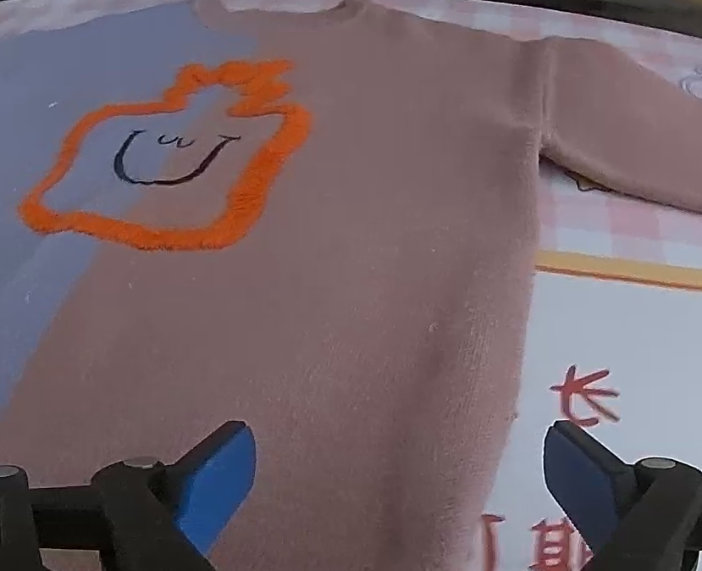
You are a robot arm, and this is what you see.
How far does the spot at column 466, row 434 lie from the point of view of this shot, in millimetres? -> About 192 millimeters.
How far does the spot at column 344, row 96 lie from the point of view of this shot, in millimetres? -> About 353 millimeters.
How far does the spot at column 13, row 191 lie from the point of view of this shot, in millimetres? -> About 305 millimeters.
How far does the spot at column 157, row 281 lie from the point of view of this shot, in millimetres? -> About 253 millimeters.
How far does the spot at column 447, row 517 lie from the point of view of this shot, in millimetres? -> About 173 millimeters.
